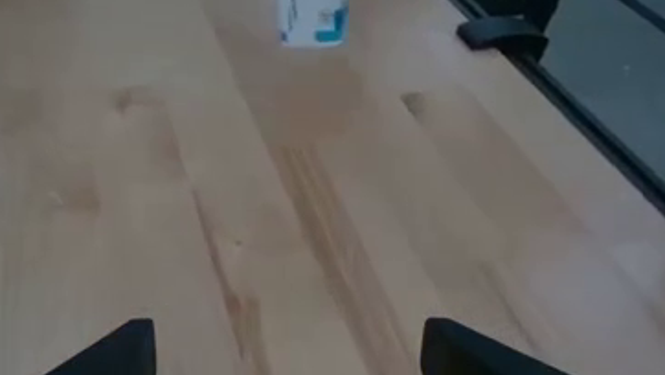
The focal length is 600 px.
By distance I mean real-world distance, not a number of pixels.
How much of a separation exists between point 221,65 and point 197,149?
0.084 metres

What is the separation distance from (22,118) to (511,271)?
0.270 m

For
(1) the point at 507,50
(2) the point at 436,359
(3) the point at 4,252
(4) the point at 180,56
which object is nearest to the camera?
(2) the point at 436,359

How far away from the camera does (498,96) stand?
1.289 feet

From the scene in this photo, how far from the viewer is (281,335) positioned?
0.241m

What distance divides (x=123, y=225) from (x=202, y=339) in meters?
0.075

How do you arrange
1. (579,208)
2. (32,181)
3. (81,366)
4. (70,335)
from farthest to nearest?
(579,208)
(32,181)
(70,335)
(81,366)

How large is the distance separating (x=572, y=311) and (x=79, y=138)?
25.8 cm

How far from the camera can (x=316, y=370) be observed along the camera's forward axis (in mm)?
232

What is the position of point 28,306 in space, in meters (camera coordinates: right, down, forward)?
(-0.128, 0.050, 0.233)

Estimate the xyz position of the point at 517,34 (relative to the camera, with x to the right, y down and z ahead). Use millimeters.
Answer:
(122, -103, 440)

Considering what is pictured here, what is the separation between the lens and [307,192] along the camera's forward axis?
0.307 metres

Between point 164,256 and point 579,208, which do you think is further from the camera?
point 579,208

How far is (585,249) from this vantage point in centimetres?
30.4

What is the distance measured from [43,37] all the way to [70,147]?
0.119 m

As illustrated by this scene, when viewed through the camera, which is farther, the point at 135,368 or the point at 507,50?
the point at 507,50

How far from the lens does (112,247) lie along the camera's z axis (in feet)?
0.859

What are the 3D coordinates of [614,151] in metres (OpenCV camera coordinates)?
(0.156, -0.019, 0.365)

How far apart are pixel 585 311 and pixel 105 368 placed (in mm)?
245

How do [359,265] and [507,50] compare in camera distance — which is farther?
[507,50]

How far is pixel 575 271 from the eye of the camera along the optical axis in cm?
29.3

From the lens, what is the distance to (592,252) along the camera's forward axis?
11.96 inches

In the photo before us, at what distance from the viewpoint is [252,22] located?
42.3 cm
